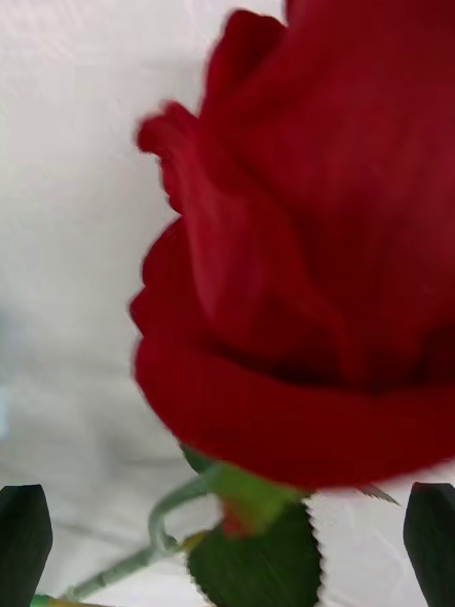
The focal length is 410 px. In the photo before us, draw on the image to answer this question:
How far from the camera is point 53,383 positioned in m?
0.117

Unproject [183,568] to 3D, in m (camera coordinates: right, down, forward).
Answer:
(-0.017, 0.100, 0.152)

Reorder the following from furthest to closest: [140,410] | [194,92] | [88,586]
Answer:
[88,586]
[140,410]
[194,92]

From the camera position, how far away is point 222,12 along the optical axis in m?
0.076

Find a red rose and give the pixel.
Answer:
[325,256]

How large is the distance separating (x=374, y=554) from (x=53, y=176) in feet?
0.510

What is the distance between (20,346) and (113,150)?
2.44 inches

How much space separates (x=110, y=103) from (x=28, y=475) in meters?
0.121

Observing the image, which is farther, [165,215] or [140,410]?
[140,410]

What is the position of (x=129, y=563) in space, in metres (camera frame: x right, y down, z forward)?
(-0.037, 0.099, 0.152)

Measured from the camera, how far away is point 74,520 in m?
0.144

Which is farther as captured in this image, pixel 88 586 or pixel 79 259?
pixel 88 586

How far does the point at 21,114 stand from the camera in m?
0.086

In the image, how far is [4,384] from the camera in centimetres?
11.9

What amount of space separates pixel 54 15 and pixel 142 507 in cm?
14.1

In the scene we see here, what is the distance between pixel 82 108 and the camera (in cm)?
8.4

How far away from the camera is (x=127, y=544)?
148 millimetres

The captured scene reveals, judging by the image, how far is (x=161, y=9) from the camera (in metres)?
0.076
